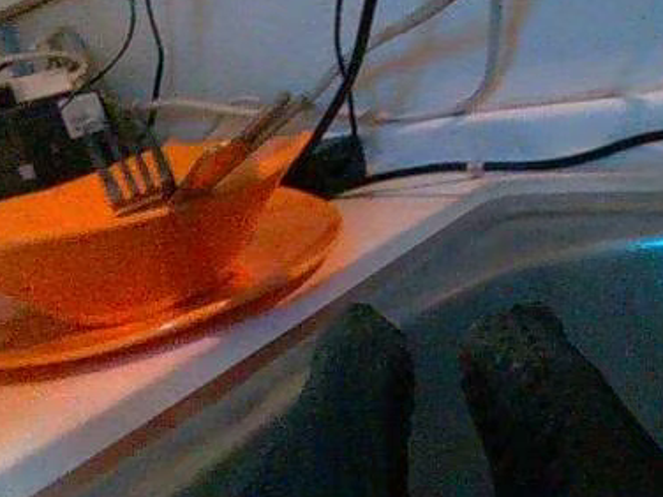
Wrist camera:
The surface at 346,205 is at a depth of forty-five centimetres.
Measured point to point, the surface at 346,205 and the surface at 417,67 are ten centimetres apart.
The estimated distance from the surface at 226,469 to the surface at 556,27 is thirty centimetres.
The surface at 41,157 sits sixty-four centimetres from the camera.
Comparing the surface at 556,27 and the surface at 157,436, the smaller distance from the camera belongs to the surface at 157,436.
